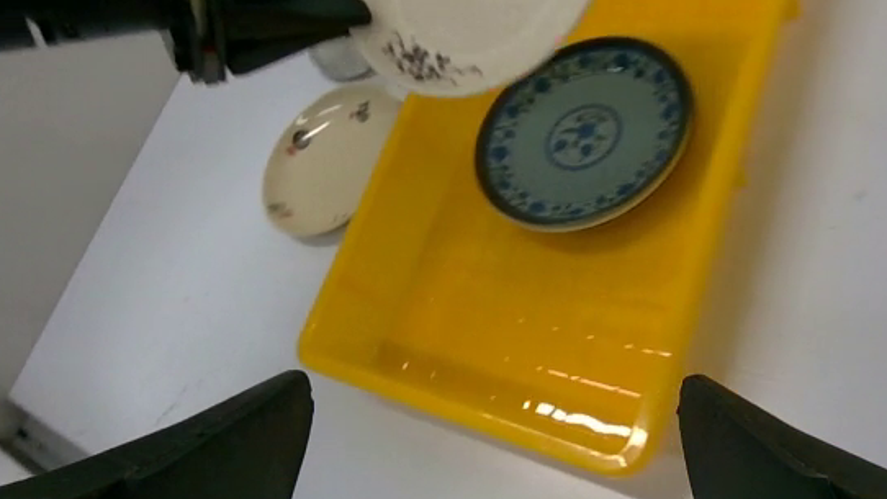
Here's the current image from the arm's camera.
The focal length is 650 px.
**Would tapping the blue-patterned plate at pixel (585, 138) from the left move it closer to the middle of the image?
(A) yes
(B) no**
(B)

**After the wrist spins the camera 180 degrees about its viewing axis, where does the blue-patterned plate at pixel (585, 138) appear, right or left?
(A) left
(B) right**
(A)

